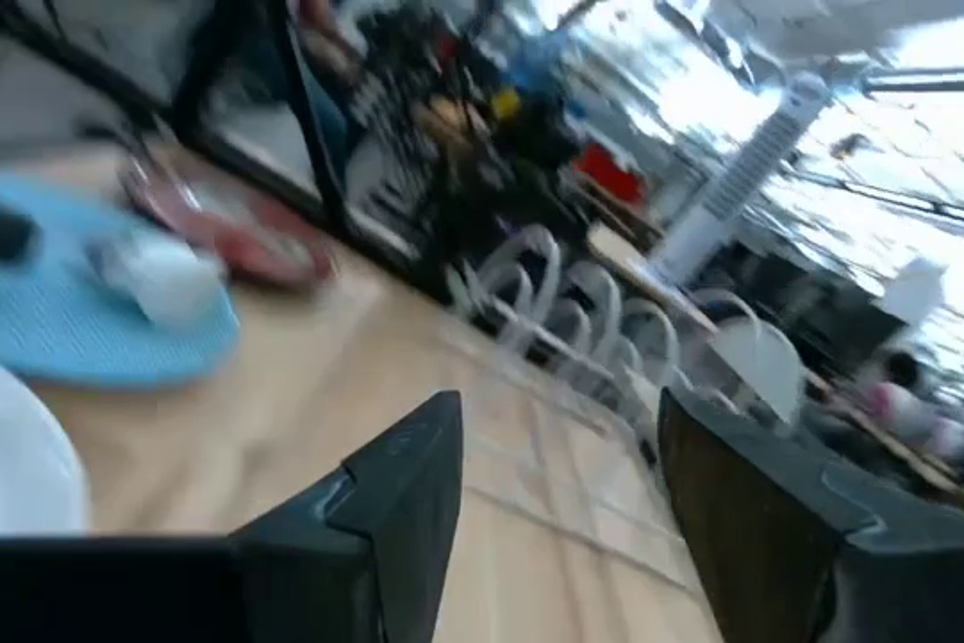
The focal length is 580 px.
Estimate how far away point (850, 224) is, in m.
4.726
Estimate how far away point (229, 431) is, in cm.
36.0
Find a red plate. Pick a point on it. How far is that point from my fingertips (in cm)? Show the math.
Where the fingertips would meet: pixel (554, 419), depth: about 10.9 cm
Red plate: pixel (227, 220), depth: about 60.2 cm
Ahead = object depth - fingertip depth = 60.2 - 10.9 = 49.3 cm
Right of the fingertips: about -29.1 cm
Down from the fingertips: about -12.2 cm
Straight-line distance = sqrt(ahead^2 + right^2 + down^2) = sqrt(49.3^2 + (-29.1)^2 + (-12.2)^2) = 58.5 cm
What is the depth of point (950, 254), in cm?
433.8
